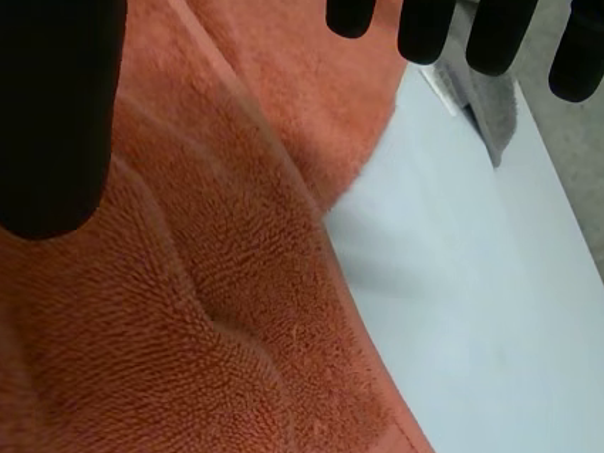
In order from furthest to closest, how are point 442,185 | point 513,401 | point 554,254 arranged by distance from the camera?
point 554,254, point 442,185, point 513,401

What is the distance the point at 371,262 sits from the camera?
0.834ft

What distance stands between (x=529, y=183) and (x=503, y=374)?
238 millimetres

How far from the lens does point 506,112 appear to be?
0.450 m

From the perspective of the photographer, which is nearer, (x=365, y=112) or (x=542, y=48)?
(x=365, y=112)

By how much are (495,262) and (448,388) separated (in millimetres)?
123

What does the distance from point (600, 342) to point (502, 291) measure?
0.503 feet

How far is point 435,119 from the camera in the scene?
381 mm

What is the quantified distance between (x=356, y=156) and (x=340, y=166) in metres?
0.016

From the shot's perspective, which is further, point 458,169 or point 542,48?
point 542,48

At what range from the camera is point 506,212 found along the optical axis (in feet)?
1.325

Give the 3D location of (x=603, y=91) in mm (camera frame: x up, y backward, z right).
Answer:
(142, -558, 316)

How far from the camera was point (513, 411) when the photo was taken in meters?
0.284

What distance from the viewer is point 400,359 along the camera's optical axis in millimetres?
237

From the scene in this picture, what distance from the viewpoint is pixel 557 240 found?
18.33 inches

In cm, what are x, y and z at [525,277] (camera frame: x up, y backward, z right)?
(-3.5, -37.5, 15.3)

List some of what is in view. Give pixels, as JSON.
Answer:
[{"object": "towel", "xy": [108, 362]}]

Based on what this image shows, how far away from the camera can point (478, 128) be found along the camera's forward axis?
43.9cm
